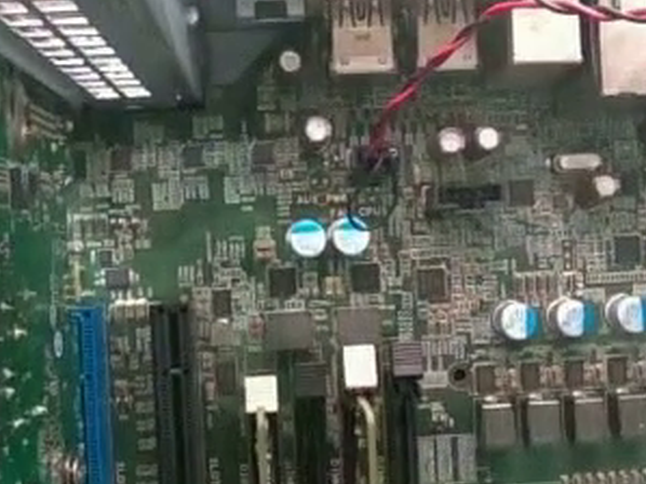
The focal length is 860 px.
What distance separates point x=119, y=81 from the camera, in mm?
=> Around 162 millimeters.
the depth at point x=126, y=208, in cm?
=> That's 19.1 centimeters.
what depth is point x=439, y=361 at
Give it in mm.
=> Looks like 193 millimeters.
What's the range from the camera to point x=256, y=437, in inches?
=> 7.4 inches from the camera.
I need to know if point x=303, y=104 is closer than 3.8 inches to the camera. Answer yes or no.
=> no
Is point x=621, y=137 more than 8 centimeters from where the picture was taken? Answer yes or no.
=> yes
